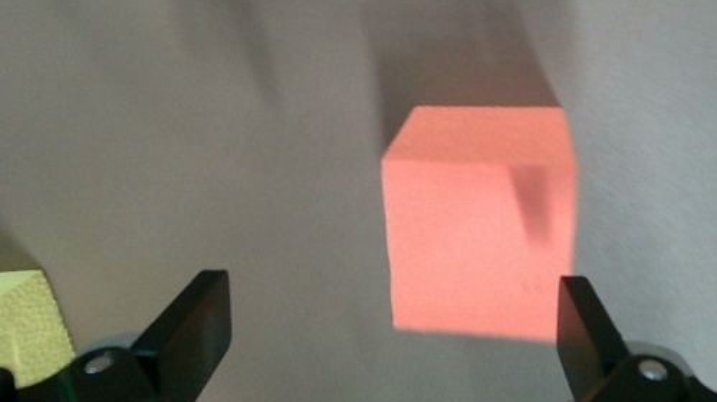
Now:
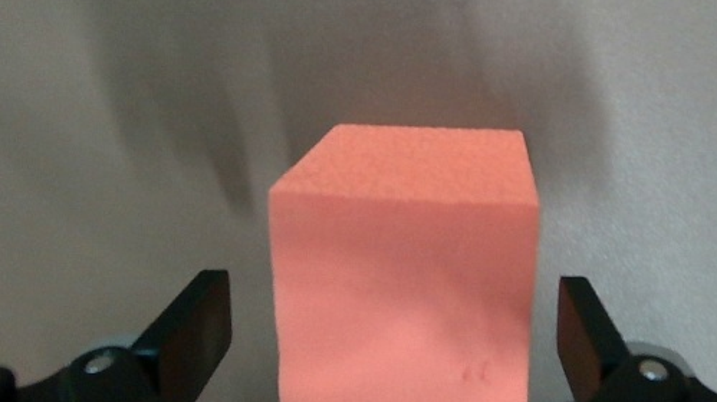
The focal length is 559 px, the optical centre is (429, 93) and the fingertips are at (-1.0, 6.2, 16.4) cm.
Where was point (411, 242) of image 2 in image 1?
[482, 195]
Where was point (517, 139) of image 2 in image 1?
[558, 115]
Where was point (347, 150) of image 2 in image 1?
[429, 127]
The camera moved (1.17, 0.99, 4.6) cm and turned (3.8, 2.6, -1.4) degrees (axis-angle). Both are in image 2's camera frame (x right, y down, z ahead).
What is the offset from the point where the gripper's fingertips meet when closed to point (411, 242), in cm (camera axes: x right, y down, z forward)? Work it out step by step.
Same point in image 1: (482, 195)
Lens distortion: small
Corrected for the turn = (482, 195) rotated by (-3.8, -2.6, 1.4) degrees = (454, 234)
Parallax in x = 454 - 411 = 43 px
Pixels from centre = 454 - 429 = 25 px
Depth = (focal length · move right - pixels from centre · move ahead) / parallax = (559 · 1.17 - 25 · 4.6) / 43 = (654.03 - 115) / 43 = 539.03 / 43 = 12.5 cm
Right of the camera = (x - centre x) · depth / focal length = (411 - 429) · 12.5 / 559 = -0.4 cm
Down from the camera = (y - centre y) · depth / focal length = (242 - 93) · 12.5 / 559 = 3.3 cm
Offset = (right, down, depth) - fingertips = (-0.4, 3.3, 12.5) - (-1.0, 6.2, 16.4) = (0.6, -2.9, -3.9) cm
Between the fingers? no
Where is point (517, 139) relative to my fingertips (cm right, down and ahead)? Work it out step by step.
Same point in image 1: (558, 115)
Lens distortion: small
Corrected for the turn = (558, 115) rotated by (-3.8, -2.6, 1.4) degrees = (531, 155)
Parallax in y = 155 - 139 = 16 px
Pixels from centre = 155 - 93 = 62 px
Depth = (focal length · move down - pixels from centre · move ahead) / parallax = (559 · 0.99 - 62 · 4.6) / 16 = (553.41 - 285.2) / 16 = 268.21 / 16 = 16.8 cm
Right of the camera = (x - centre x) · depth / focal length = (517 - 429) · 16.8 / 559 = 2.6 cm
Down from the camera = (y - centre y) · depth / focal length = (139 - 93) · 16.8 / 559 = 1.4 cm
Offset = (right, down, depth) - fingertips = (2.6, 1.4, 16.8) - (-1.0, 6.2, 16.4) = (3.6, -4.8, 0.4) cm
Between the fingers? no
